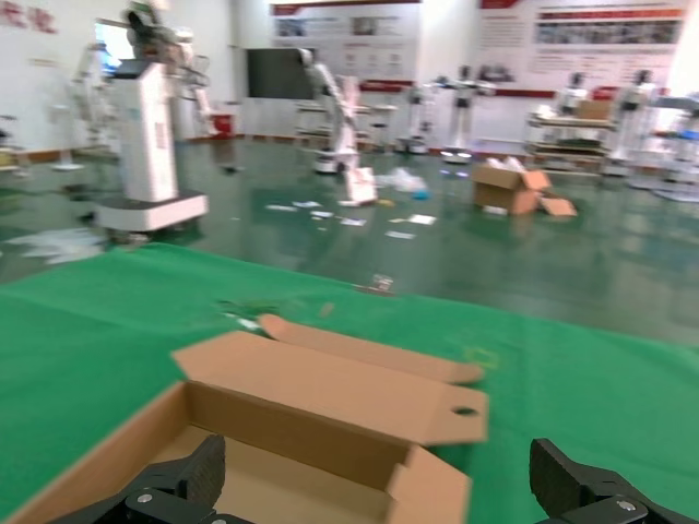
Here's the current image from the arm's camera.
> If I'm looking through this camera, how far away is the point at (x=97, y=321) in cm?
59.7 centimetres.
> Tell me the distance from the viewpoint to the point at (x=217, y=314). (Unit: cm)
63.9 centimetres.
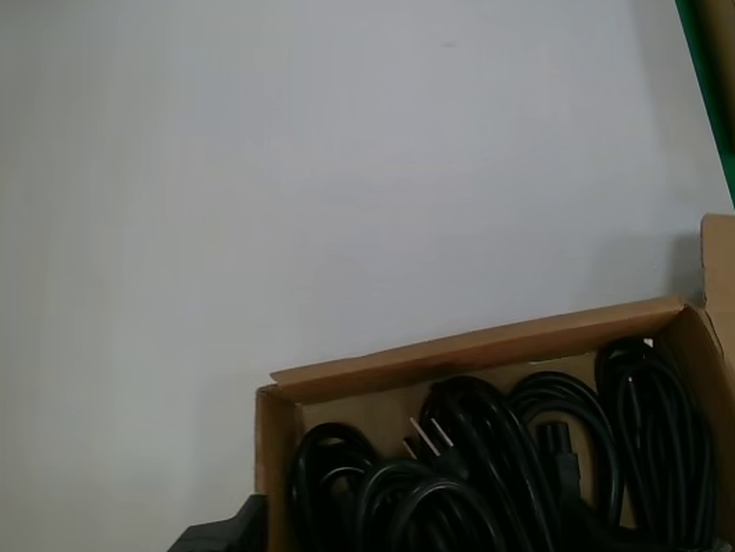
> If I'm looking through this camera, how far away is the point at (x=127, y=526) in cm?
26.4 centimetres.
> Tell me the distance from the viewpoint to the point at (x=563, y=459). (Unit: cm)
24.0 centimetres.
